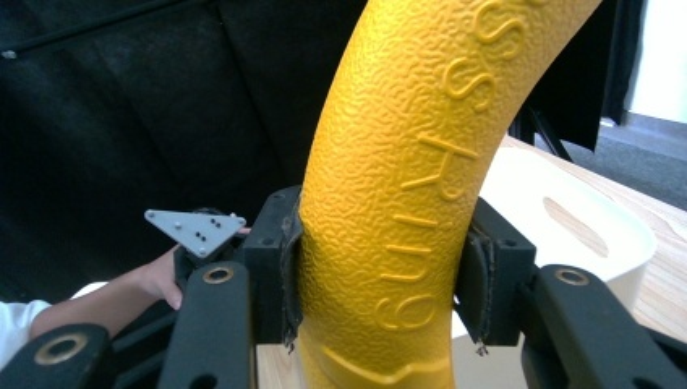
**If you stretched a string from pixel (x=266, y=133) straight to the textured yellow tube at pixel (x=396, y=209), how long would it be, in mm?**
1311

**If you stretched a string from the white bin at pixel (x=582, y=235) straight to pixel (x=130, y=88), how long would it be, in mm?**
1243

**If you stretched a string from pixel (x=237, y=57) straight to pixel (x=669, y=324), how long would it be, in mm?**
1220

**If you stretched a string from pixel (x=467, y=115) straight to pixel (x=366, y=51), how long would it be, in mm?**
23

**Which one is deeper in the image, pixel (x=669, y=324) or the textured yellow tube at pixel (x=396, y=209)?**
pixel (x=669, y=324)

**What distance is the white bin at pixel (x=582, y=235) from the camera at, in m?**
0.310

